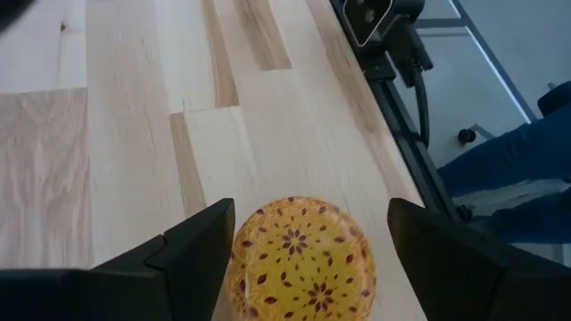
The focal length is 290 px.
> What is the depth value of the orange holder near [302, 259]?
Its depth is about 116 millimeters.
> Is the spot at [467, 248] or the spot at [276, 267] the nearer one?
The spot at [467, 248] is closest.
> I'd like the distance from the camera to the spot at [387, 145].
Somewhere near 201 millimeters.
